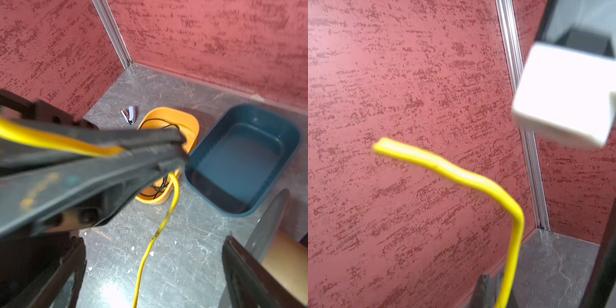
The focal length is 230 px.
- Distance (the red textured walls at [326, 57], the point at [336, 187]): 19.8 cm
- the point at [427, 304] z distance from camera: 53.4 cm
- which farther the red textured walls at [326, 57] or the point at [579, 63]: the red textured walls at [326, 57]
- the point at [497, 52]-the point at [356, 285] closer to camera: the point at [356, 285]
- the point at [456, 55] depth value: 57.5 cm
